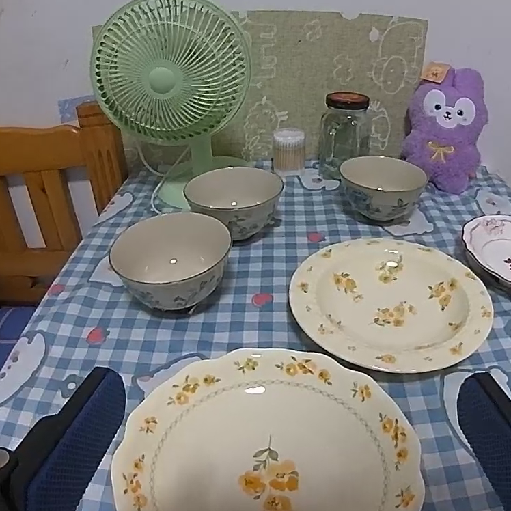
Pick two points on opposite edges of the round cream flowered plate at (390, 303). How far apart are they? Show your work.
Actual span ≈ 20.3 cm
Edge pixels: (288, 291), (493, 321)
Span in the image = √((493 − 288)² + (321 − 291)²) = 207 px
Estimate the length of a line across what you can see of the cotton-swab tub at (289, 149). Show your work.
Actual span ≈ 8.0 cm
Edge pixels: (288, 128), (288, 175)
Span in the image = 175 − 128 = 47 px
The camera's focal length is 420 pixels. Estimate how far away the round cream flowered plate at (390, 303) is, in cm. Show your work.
Distance from the camera = focal length × actual span / span in the image = 420 × 20.3 / 207 = 41.2 cm
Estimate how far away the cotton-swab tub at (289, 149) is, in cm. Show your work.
Distance from the camera = focal length × actual span / span in the image = 420 × 8.0 / 47 = 71.5 cm
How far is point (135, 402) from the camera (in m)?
0.33
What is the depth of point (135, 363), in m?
0.37
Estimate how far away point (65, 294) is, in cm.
44.8
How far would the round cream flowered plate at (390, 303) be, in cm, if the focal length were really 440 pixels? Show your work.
Distance from the camera = focal length × actual span / span in the image = 440 × 20.3 / 207 = 43.1 cm
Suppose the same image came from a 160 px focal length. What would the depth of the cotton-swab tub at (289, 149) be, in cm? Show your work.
Distance from the camera = focal length × actual span / span in the image = 160 × 8.0 / 47 = 27.2 cm
